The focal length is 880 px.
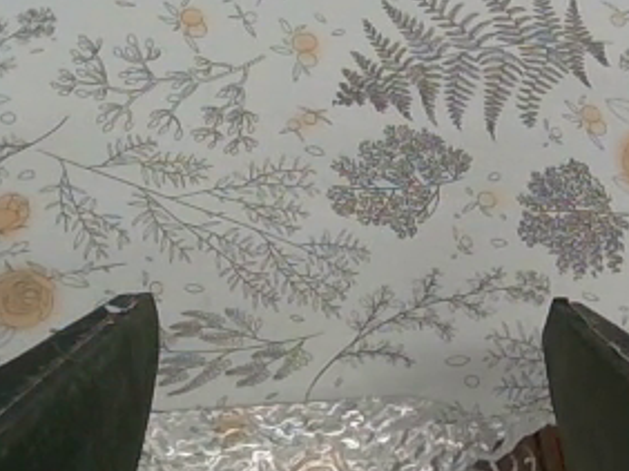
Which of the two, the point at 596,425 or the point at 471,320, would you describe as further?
the point at 471,320

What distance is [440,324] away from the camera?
0.40m

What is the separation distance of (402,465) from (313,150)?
0.15 meters

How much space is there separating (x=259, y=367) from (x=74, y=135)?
0.14 metres

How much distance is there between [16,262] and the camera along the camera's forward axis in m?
0.39

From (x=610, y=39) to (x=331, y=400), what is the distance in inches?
10.08

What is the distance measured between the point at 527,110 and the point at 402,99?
0.219 ft

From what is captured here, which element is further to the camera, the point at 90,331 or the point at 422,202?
the point at 422,202

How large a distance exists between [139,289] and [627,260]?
0.774 ft

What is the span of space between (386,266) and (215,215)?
8.3 centimetres

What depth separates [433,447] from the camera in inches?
15.06

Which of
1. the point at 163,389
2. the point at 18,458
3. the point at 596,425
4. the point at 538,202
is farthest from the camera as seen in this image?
the point at 538,202

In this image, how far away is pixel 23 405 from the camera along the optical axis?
0.322 ft

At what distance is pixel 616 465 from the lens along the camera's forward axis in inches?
4.34

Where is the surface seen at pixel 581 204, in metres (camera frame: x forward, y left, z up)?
(0.435, -0.135, 0.016)

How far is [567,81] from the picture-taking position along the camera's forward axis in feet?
1.51

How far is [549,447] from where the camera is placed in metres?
0.31

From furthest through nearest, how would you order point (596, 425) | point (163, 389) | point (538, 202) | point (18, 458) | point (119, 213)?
point (538, 202) → point (119, 213) → point (163, 389) → point (596, 425) → point (18, 458)

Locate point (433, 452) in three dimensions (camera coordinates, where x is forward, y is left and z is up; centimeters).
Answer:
(38.2, -5.2, -9.4)

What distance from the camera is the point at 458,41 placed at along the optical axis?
1.507 ft

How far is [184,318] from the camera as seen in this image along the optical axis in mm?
388

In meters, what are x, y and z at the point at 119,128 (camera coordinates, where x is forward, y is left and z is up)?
(0.416, 0.091, 0.050)

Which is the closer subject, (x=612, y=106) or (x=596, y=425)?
(x=596, y=425)
